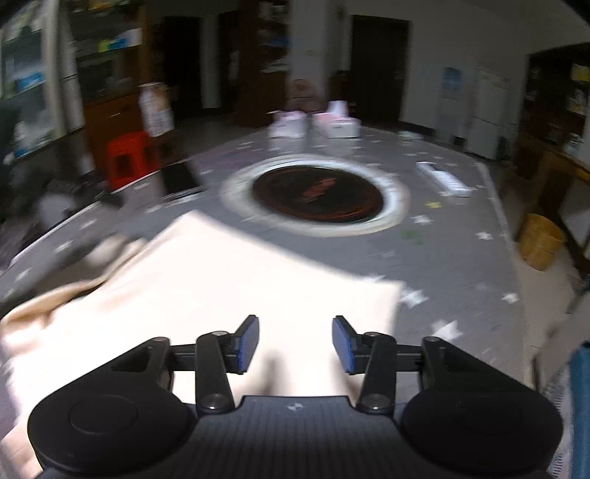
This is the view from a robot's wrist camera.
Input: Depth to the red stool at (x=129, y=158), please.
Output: I'd estimate 163.9 cm.
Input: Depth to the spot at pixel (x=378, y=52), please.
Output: I'd estimate 355.6 cm.
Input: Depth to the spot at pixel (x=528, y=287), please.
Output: I'd estimate 121.4 cm.
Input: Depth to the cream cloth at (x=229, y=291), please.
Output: I'd estimate 25.7 cm.
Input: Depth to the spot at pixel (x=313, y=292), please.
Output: I'd estimate 25.8 cm.
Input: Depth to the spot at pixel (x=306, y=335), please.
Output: I'd estimate 22.0 cm.
